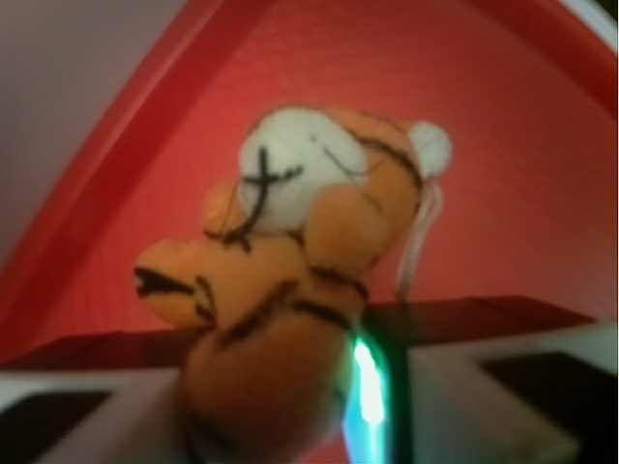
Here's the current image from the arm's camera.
> Under 20 centimetres from the camera, the spot at pixel [523, 234]? Write 1 for yes and 0 for no.
1
